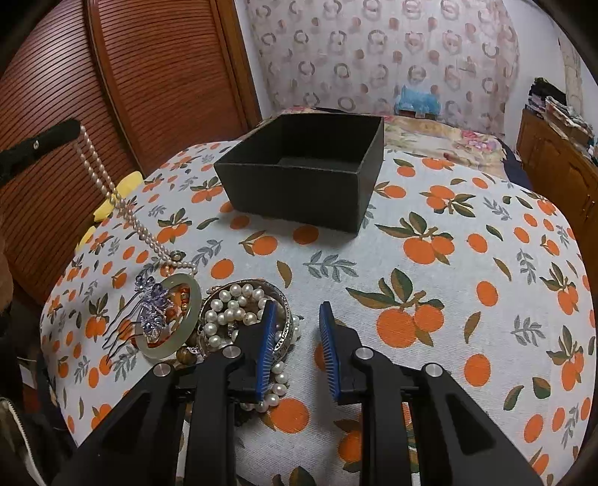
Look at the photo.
estimated depth of the spot at pixel x=257, y=212 (metres) ... 0.213
distance from camera to the spot at pixel x=258, y=328 (metres) ... 0.096
the spot at pixel x=216, y=393 distance from viewpoint (metres) ... 0.056
the spot at pixel x=163, y=276 to the spot at pixel x=281, y=126 dist (metres) ... 0.217
deeper object, the spot at pixel x=281, y=126 vs the spot at pixel x=163, y=276 ... spot at pixel x=281, y=126
